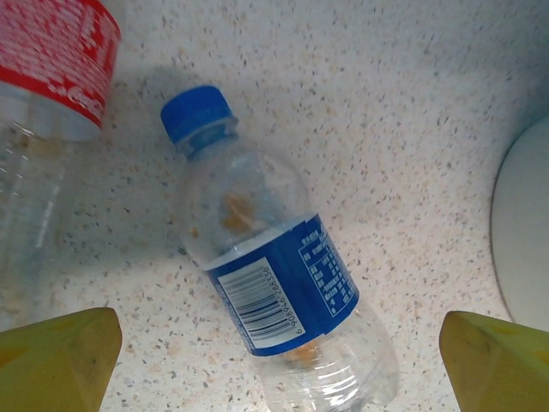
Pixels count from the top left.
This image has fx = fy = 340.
Q: To help a person at the camera spot the blue-labelled bottle seen at (x=319, y=345), should I tell them it's right or left of the blue cap seen at (x=199, y=106)?
A: right
Q: After a horizontal flip of the picture, which one should I tell a viewer is the rightmost, the blue-labelled bottle seen at (x=319, y=345) or the blue cap seen at (x=199, y=106)?
A: the blue cap
